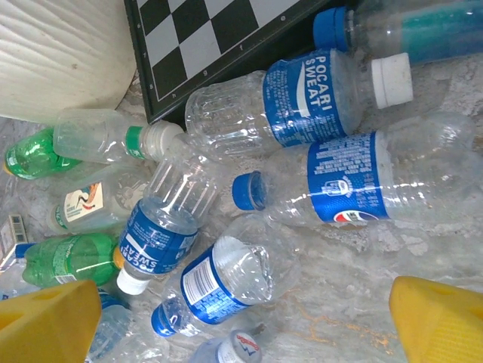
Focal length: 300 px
**Question:** When the gripper slides sideways to push the blue-labelled bottle @ (312,97), which side of the gripper leads, right or left, from the camera's view?
A. right
B. left
**Answer:** A

**Question:** Would a rightward sideways sweep of the gripper, in the camera's view, be the direction that could clip the blue cap @ (329,23)?
A. yes
B. no
**Answer:** A

